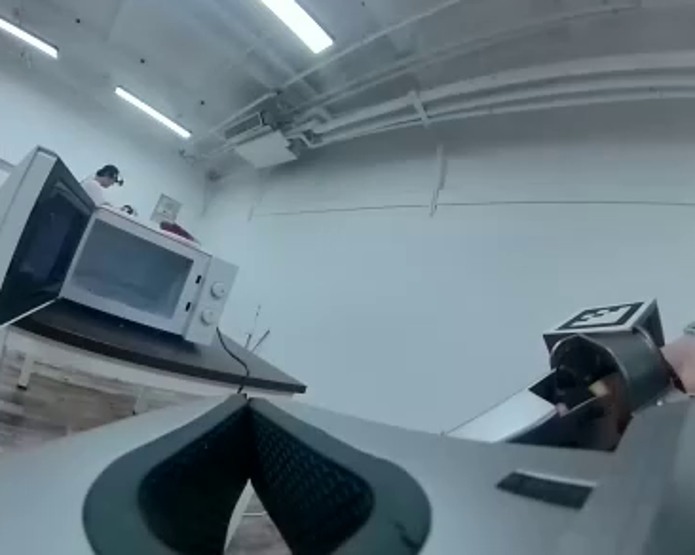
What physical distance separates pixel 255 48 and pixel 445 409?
11.533 ft

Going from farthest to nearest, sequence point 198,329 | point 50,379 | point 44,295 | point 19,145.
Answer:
point 19,145 > point 50,379 > point 198,329 > point 44,295

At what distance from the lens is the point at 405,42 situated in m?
2.263

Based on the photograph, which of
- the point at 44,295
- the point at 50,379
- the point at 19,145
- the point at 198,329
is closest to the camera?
the point at 44,295

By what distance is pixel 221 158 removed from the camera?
404.3cm

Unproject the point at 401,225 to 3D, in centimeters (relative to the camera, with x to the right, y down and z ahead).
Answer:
(46.2, -43.3, 247.4)

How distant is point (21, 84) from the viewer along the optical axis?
1.724 metres

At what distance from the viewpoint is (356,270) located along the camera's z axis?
252.3cm

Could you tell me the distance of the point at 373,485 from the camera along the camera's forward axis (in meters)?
0.059

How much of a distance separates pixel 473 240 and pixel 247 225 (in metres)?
2.674

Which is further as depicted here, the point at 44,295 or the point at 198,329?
the point at 198,329

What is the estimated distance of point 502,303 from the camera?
6.198 feet

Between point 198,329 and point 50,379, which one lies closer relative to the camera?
point 198,329

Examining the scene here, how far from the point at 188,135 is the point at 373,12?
2.740 m

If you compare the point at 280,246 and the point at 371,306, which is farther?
the point at 280,246

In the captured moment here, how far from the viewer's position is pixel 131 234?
552mm

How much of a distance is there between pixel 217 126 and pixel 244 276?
2008 mm

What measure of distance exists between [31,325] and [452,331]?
82.52 inches

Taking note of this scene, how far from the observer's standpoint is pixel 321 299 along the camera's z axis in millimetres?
2571

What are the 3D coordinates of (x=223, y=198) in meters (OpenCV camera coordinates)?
(-1.951, -1.280, 4.186)

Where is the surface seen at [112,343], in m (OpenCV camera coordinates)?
(-0.426, 0.136, 0.414)

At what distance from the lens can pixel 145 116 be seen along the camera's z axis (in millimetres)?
3145

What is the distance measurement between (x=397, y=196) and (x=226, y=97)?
2572mm
